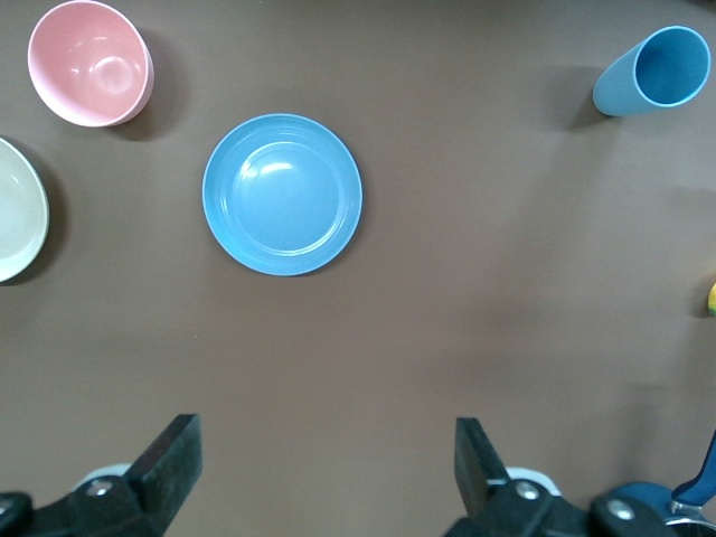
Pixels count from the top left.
point x=248, y=161 camera distance ... 55.2 cm
point x=305, y=338 → point x=388, y=377 length ... 12.6 cm
lens-to-point x=105, y=342 distance ... 59.1 cm
